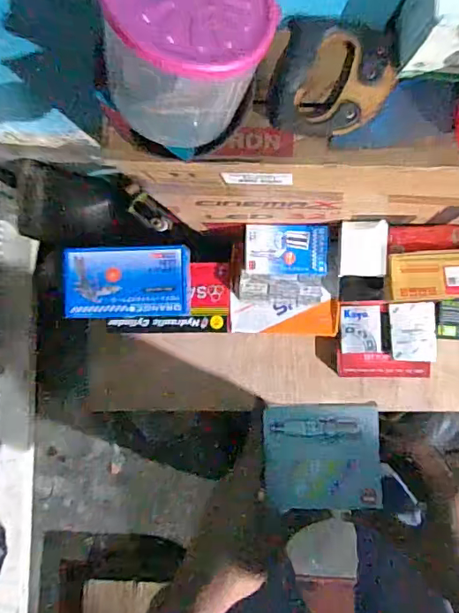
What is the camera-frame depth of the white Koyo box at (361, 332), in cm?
101.1
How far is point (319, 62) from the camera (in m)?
0.481
